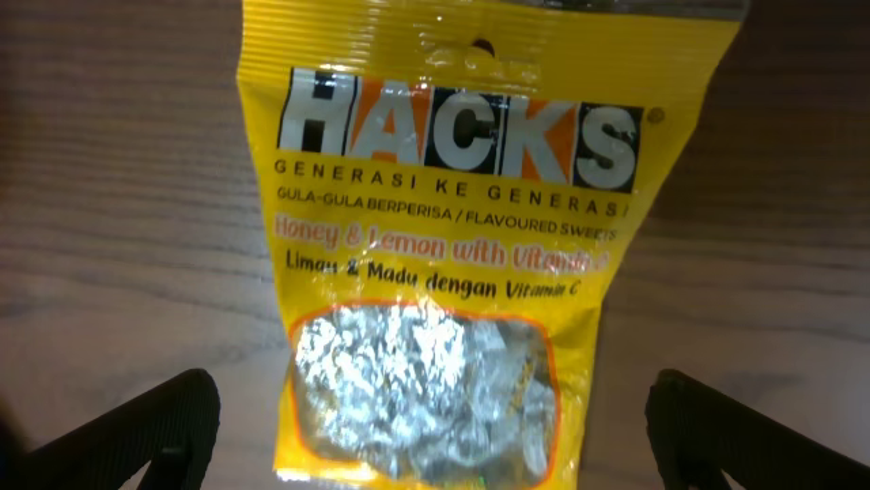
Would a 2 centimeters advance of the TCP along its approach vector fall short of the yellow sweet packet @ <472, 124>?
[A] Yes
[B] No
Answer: A
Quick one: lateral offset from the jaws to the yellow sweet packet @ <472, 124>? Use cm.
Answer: Right by 1.0 centimeters.
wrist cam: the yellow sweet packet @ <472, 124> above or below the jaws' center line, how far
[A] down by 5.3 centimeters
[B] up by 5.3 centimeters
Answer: B
